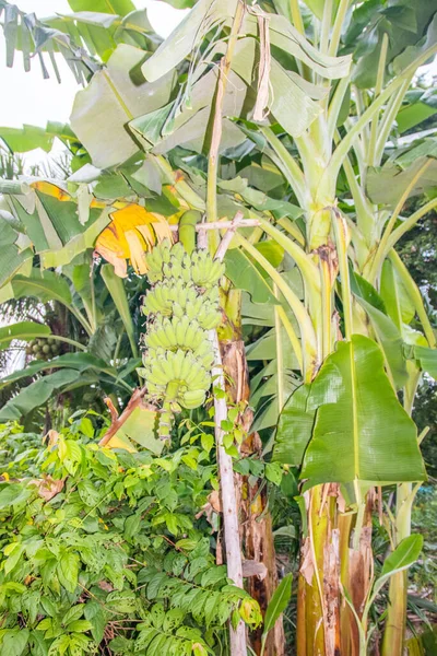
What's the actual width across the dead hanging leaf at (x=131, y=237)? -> The dead hanging leaf at (x=131, y=237) is approximately 0.24 m in width.
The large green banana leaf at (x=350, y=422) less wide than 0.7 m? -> yes
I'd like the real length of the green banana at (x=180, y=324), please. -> Lengthwise, the green banana at (x=180, y=324) comes in at around 0.67 m.
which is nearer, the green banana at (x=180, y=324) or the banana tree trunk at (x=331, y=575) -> Between the green banana at (x=180, y=324) and the banana tree trunk at (x=331, y=575), the lens is nearest to the green banana.
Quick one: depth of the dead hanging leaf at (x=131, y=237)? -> In this image, the depth of the dead hanging leaf at (x=131, y=237) is roughly 2.06 m.
